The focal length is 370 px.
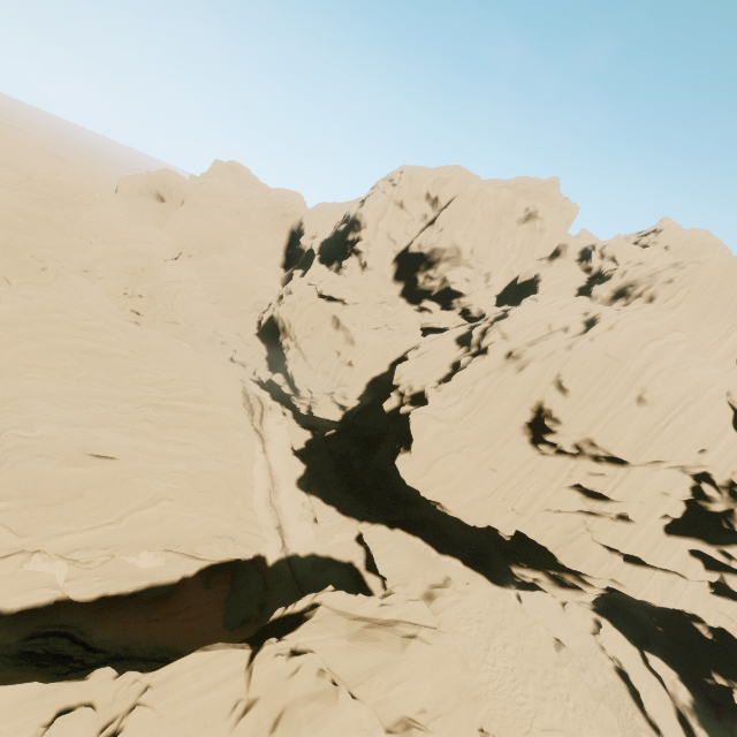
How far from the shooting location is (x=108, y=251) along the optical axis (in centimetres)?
5578

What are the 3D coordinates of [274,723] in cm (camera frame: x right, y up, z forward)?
(-312, -1182, 1226)

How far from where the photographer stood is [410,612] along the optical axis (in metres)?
18.9

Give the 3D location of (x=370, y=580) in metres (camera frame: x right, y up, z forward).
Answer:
(0.19, -23.39, 40.56)

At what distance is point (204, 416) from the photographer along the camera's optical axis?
3559 cm

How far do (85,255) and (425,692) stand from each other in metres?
66.7

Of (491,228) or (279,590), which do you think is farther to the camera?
(491,228)

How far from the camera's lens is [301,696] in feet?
42.2

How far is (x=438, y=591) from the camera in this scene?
23797mm

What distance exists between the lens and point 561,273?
50.2 meters

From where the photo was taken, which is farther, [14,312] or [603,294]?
[603,294]

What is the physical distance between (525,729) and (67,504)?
3109cm

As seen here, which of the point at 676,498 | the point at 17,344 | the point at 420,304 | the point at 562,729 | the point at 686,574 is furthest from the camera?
the point at 420,304

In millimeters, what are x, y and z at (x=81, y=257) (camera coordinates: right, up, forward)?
(-42469, 16426, 54469)

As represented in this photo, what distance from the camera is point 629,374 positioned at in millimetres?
30656

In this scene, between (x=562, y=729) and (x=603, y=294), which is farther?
(x=603, y=294)

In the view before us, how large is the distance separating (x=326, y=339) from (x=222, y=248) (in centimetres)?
3423

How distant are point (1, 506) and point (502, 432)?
37727 millimetres

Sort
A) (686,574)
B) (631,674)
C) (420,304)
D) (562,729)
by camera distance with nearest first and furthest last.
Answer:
(562,729) < (686,574) < (631,674) < (420,304)

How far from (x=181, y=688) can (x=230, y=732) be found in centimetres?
252

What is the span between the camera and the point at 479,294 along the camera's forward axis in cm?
5522

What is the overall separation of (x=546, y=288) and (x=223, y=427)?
4259 cm

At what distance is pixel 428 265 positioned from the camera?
5062cm
